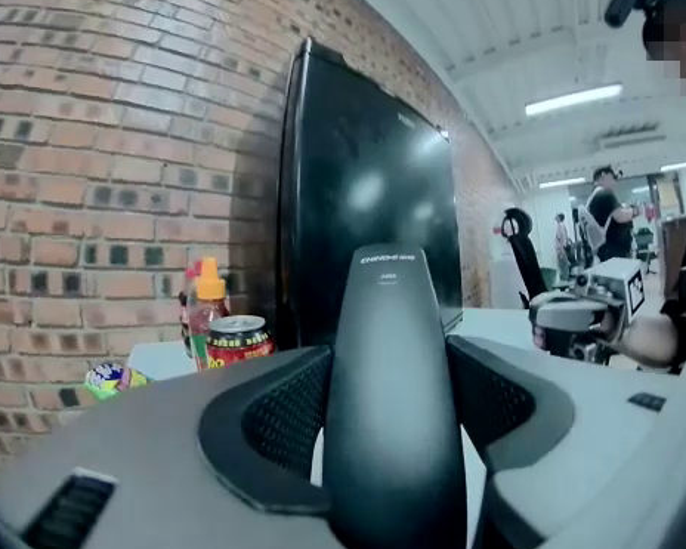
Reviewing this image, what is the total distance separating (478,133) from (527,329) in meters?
2.740

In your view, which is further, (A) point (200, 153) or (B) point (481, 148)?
(B) point (481, 148)

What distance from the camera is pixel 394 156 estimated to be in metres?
0.318

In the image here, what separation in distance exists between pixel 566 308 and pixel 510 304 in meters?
1.647

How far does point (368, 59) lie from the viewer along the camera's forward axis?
2.623ft

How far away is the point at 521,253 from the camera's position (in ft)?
2.726

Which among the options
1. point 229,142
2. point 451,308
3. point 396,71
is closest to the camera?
point 451,308

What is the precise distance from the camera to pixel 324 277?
25.9 cm

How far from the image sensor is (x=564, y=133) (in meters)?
1.922

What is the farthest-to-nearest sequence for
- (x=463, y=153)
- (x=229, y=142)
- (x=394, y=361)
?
(x=463, y=153) > (x=229, y=142) > (x=394, y=361)

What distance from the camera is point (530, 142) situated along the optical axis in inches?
94.46

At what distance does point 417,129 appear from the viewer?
0.355 m

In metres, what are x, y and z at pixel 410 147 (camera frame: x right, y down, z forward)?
(0.116, -0.228, 0.344)

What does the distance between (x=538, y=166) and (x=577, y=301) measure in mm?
4938

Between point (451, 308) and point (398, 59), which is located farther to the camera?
point (398, 59)

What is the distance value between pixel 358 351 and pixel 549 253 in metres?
5.371

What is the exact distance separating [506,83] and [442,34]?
3.527 feet

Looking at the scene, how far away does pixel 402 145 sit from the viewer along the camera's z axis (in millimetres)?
329

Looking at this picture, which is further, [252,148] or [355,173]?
[252,148]

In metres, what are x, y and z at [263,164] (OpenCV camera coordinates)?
(-0.129, -0.165, 0.320)

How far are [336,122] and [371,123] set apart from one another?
0.069m

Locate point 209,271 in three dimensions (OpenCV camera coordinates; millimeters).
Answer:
(-162, 0, 260)

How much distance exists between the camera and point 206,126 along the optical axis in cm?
46.0
